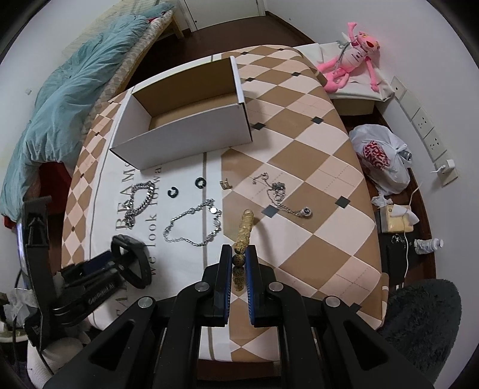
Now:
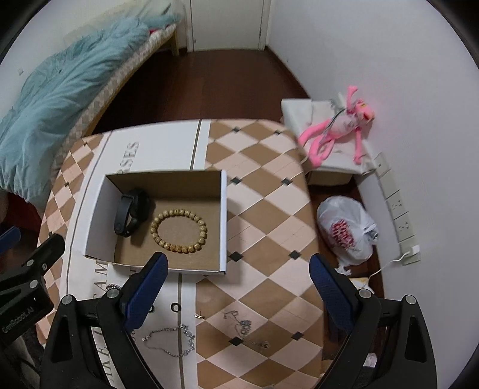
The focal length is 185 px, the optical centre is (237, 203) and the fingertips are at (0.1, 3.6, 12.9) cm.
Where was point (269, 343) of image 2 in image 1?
[310, 209]
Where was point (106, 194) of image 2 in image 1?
[132, 106]
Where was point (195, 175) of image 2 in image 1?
[209, 68]
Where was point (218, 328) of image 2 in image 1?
[248, 196]
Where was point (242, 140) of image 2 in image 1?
[250, 57]
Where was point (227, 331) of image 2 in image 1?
[258, 199]
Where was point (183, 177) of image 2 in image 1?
[199, 73]
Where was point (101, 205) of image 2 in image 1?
[128, 112]
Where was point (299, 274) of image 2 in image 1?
[326, 135]
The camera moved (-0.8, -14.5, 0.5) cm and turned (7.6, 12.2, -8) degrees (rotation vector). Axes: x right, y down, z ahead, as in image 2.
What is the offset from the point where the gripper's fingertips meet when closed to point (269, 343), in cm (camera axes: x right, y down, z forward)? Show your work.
Same point in image 1: (310, 209)
Lens distortion: too large to triangulate
Depth by eye ~ 19.2 cm
Right of the camera ~ 4.2 cm
Down from the camera ~ 18.7 cm
From the fingertips = (right, down, depth) - fingertips = (4.2, 18.7, 19.2) - (0.1, 3.6, 12.9) = (4.1, 15.1, 6.3) cm
Between the fingers? no
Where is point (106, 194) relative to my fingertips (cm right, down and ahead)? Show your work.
Same point in image 1: (132, 106)
Lens distortion: too large to triangulate
Depth by eye ~ 21.6 cm
Right of the camera ~ -18.9 cm
Down from the camera ~ -1.2 cm
From the fingertips = (right, down, depth) - fingertips = (-18.9, -1.2, 21.6) - (0.1, 3.6, 12.9) = (-19.0, -4.8, 8.7) cm
Between the fingers? no
